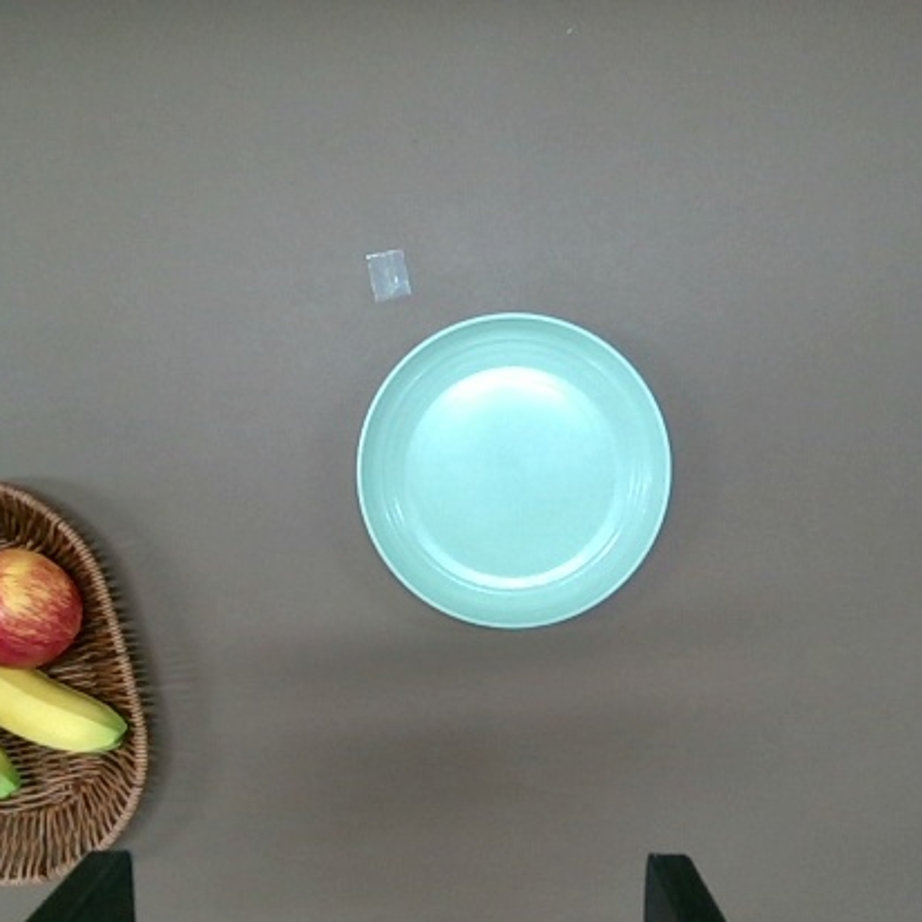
If one sentence says the red-yellow apple is not left of centre and another says the red-yellow apple is not right of centre, which sentence is wrong, the first or the second?

the first

Would a sideways shift to the camera's right take the gripper toward or away from the red-yellow apple?

away from

